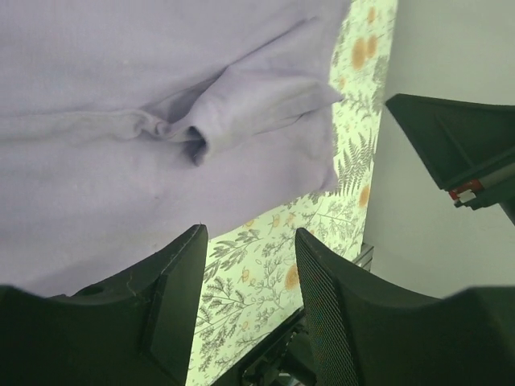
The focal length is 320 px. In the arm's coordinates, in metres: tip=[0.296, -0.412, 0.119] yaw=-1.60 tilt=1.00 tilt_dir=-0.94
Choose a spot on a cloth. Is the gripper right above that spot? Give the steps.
Cloth: at (156, 118)
Spot straight below the gripper: (132, 190)
Error right in the picture ≈ 0.015 m
Error up in the picture ≈ 0.046 m
Picture right, in the arm's axes = (cos(yaw), sin(yaw)) = (cos(-1.60), sin(-1.60)) = (-0.029, -1.000)
Picture up, in the arm's axes = (-sin(yaw), cos(yaw)) = (1.000, -0.029)
Move = error right × picture right + error up × picture up = 0.015 × (-0.029, -1.000) + 0.046 × (1.000, -0.029) = (0.046, -0.016) m
Target = tip + move = (0.296, -0.412) + (0.046, -0.016) = (0.342, -0.428) m
Length of the move = √(0.046² + (-0.016)²) = 0.049 m
Lined up (within 0.02 m)? 0.049 ≥ 0.02, so no
